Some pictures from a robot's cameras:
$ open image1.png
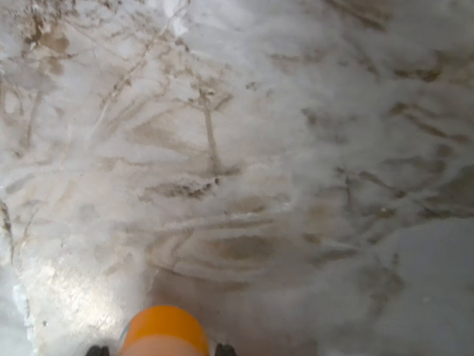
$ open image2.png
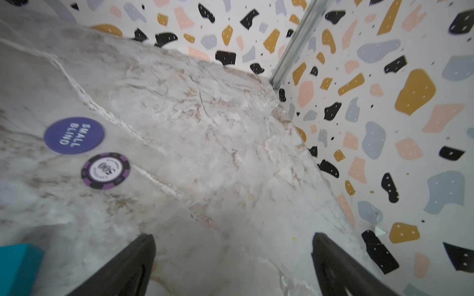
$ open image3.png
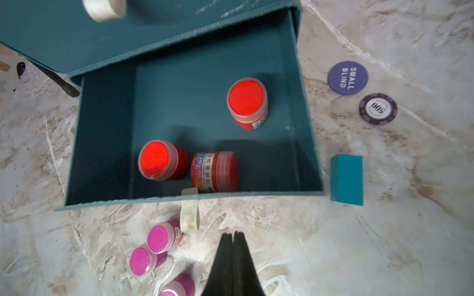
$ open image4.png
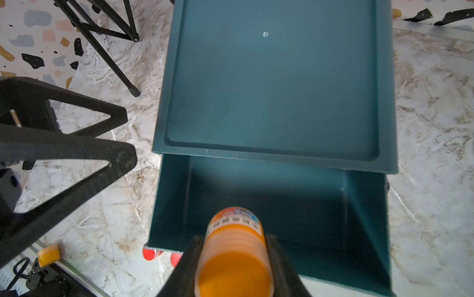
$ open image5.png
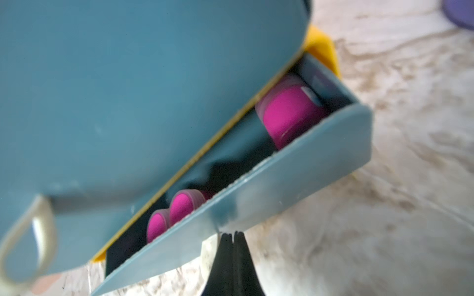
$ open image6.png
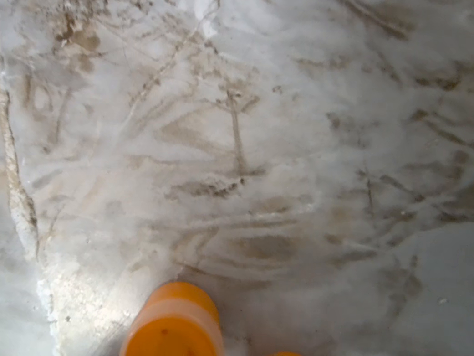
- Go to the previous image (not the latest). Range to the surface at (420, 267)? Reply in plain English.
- As far as I can tell, the surface at (420, 267) is 7.4 centimeters from the camera.
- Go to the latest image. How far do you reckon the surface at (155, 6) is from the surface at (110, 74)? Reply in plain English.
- The segment joining the surface at (155, 6) and the surface at (110, 74) has a length of 3.3 centimeters.
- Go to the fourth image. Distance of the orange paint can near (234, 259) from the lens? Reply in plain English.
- In camera coordinates, the orange paint can near (234, 259) has a depth of 7.2 centimeters.
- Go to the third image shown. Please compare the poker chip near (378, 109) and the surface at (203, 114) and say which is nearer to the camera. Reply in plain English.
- Depth-wise, of the poker chip near (378, 109) and the surface at (203, 114), the nearer is the surface at (203, 114).
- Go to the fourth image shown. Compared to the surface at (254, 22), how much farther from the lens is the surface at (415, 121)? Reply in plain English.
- The extra depth of the surface at (415, 121) over the surface at (254, 22) is 16.0 centimeters.
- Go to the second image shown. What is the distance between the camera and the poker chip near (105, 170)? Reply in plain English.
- Looking through the camera, the poker chip near (105, 170) is about 16.9 centimeters away.
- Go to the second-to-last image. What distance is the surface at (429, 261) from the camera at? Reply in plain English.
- The scene depth at the surface at (429, 261) is 7.3 centimeters.
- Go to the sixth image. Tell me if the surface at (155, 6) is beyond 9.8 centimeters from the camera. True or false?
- True
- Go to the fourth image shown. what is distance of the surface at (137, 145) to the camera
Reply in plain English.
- The camera sees the surface at (137, 145) at a depth of 41.5 centimeters.
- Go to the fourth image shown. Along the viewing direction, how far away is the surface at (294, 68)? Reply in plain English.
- Along the camera's viewing axis, the surface at (294, 68) is 14.3 centimeters out.
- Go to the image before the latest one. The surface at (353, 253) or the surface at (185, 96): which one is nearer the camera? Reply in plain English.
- From the camera's viewpoint, the closer of the surface at (353, 253) and the surface at (185, 96) is the surface at (185, 96).
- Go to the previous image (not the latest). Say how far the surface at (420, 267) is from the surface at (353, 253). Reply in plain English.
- The actual distance between the surface at (420, 267) and the surface at (353, 253) is close to 2.4 centimeters.
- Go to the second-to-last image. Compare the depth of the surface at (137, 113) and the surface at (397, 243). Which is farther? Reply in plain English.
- For the surface at (137, 113) versus the surface at (397, 243), the deeper object is the surface at (397, 243).
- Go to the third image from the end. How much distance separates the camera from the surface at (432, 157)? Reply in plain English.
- The z-distance from the camera to the surface at (432, 157) is 30.1 centimeters.
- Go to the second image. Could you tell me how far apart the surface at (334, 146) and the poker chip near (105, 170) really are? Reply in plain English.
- The direct distance between the surface at (334, 146) and the poker chip near (105, 170) works out to 39.7 centimeters.
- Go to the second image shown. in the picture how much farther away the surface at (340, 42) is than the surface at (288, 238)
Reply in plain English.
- The front-to-back separation from the surface at (288, 238) back to the surface at (340, 42) is 15.9 centimeters.
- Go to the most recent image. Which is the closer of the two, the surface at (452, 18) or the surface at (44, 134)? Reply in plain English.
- Comparing how far the surface at (452, 18) and the surface at (44, 134) are from the camera, the nearer is the surface at (44, 134).
